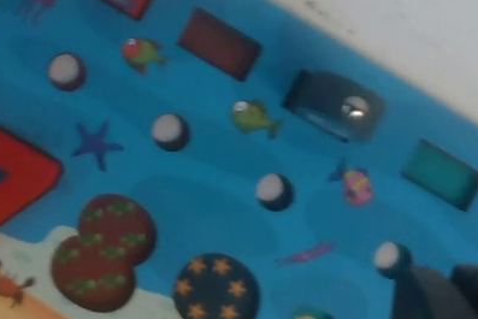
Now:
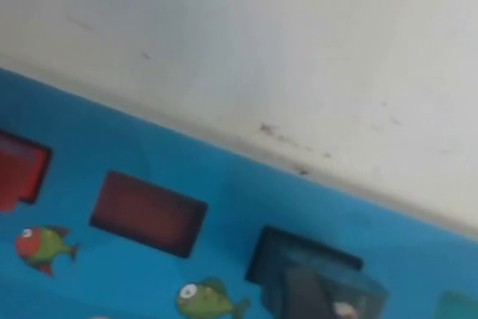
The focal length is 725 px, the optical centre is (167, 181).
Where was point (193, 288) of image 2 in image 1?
[244, 104]
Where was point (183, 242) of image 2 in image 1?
[241, 70]
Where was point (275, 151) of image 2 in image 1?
[319, 17]
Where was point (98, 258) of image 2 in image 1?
[179, 70]
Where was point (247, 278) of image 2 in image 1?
[283, 105]
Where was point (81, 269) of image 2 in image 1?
[165, 75]
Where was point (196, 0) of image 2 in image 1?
out of view
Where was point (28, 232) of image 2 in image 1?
[132, 41]
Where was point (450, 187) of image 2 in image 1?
[440, 67]
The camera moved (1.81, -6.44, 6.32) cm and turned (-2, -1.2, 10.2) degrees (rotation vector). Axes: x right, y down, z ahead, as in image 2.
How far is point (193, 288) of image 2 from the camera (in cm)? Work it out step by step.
Match in image 1: (244, 104)
Lens distortion: small
Without the rotation = (244, 104) rotated by (2, 1.2, -10.2) degrees = (242, 64)
Disparity in y = 64 − 288 = -224 px
Pixels from centre = 64 − 181 = -117 px
Depth = (focal length × move down − pixels from centre × move ahead) ÷ disparity = (725 × (-6.44) − (-117) × 6.32) ÷ (-224) = (-4669 − (-739.44)) ÷ (-224) = -3929.56 ÷ (-224) = 17.5 cm
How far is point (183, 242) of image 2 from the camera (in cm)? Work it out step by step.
Match in image 1: (241, 70)
Lens distortion: small
Without the rotation = (241, 70) rotated by (2, 1.2, -10.2) degrees = (234, 31)
Disparity in y = 31 − 242 = -211 px
Pixels from centre = 31 − 181 = -150 px
Depth = (focal length × move down − pixels from centre × move ahead) ÷ disparity = (725 × (-6.44) − (-150) × 6.32) ÷ (-211) = (-4669 − (-948)) ÷ (-211) = -3721 ÷ (-211) = 17.6 cm
